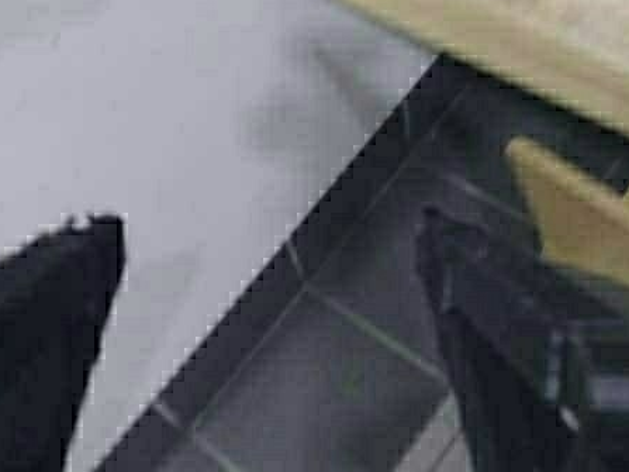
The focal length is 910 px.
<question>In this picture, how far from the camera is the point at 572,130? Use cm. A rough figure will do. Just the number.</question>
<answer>136</answer>
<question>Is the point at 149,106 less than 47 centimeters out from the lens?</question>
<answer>No</answer>
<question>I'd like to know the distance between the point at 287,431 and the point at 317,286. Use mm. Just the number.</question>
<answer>209</answer>
